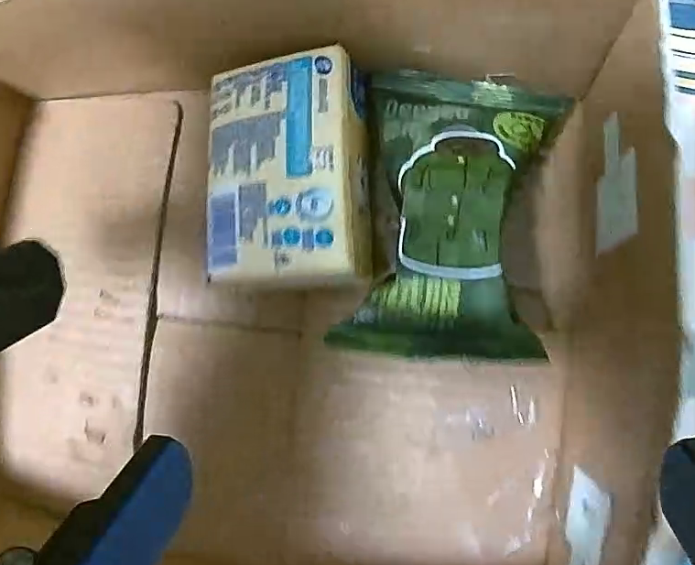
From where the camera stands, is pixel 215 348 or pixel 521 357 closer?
pixel 521 357

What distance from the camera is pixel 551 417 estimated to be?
22.3 cm

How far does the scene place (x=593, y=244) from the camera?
0.667ft

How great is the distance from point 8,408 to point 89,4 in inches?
8.70

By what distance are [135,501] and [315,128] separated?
0.510 ft

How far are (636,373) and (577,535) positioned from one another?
71 millimetres

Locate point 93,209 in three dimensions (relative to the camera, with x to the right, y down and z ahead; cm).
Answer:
(-13.6, -3.8, 27.9)

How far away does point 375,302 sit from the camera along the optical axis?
0.20 m

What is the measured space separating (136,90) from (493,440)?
248mm

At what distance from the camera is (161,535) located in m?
0.10

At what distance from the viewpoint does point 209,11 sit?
0.20m

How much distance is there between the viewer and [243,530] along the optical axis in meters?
0.25

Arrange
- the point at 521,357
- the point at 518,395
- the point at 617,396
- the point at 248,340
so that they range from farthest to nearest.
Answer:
the point at 248,340
the point at 518,395
the point at 521,357
the point at 617,396

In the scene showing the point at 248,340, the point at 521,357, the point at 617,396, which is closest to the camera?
the point at 617,396

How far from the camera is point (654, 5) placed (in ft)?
0.45

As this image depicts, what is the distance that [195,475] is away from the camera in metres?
0.25

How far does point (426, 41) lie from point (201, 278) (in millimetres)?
147

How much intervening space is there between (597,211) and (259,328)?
0.505ft

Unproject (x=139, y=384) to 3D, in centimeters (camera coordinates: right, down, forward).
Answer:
(-10.4, 5.0, 26.4)

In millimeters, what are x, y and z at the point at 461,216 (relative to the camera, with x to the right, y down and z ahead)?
(39, -23, 191)

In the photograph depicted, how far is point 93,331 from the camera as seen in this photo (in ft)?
0.89

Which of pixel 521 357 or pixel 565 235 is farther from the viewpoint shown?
pixel 565 235

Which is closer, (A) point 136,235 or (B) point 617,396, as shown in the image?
(B) point 617,396
